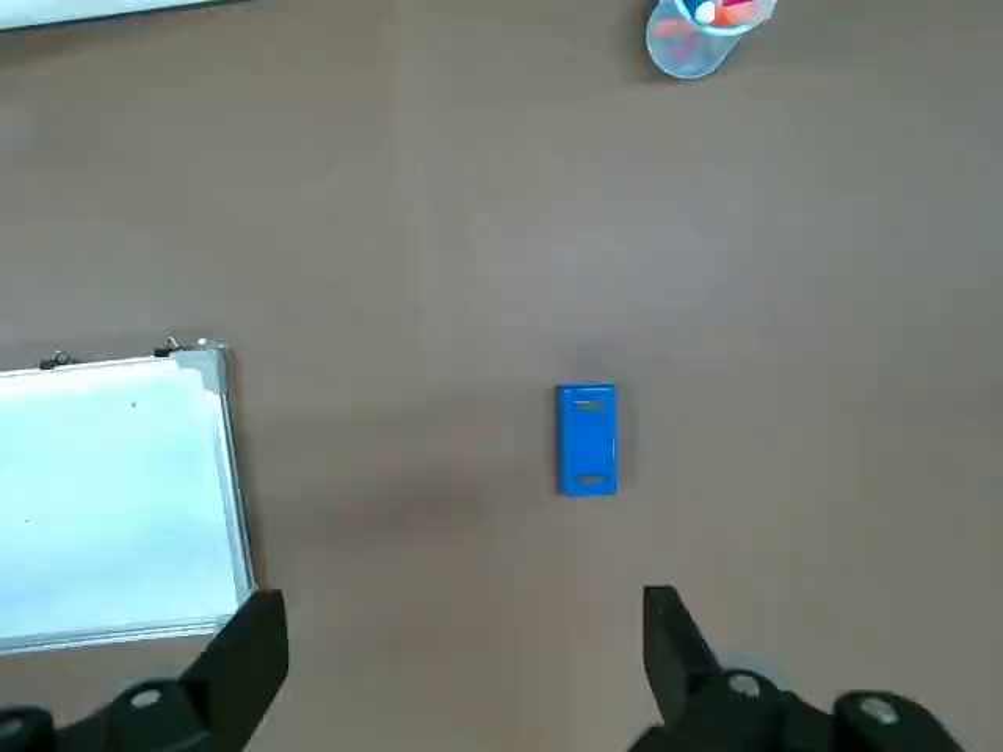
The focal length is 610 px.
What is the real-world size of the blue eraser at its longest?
Around 110 mm, longest side.
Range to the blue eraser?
Somewhere near 584 mm.
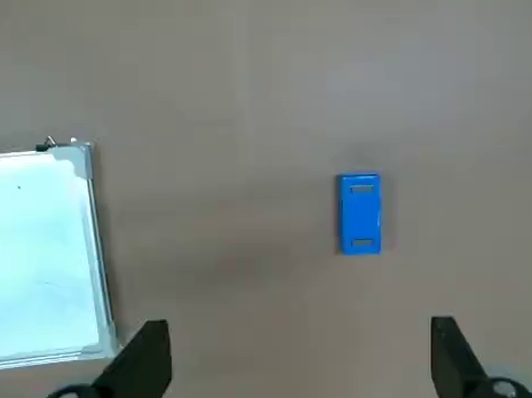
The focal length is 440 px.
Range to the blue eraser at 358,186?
Somewhere near 591 mm.
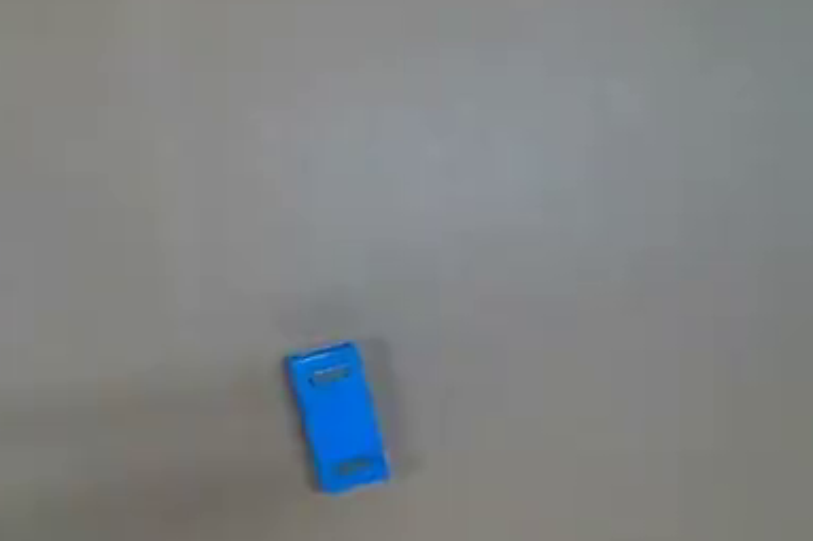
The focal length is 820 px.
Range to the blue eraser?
Somewhere near 623 mm.
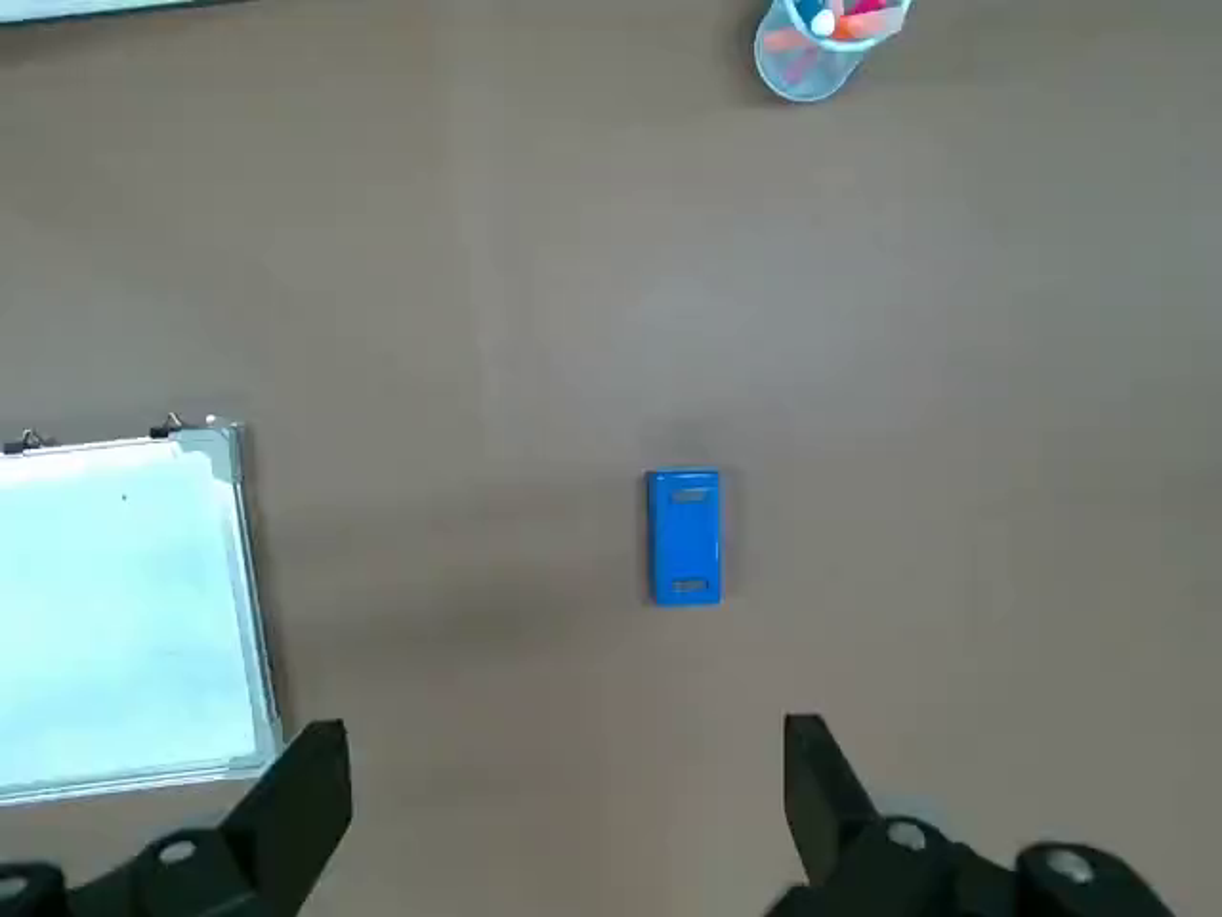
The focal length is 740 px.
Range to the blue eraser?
Somewhere near 588 mm.
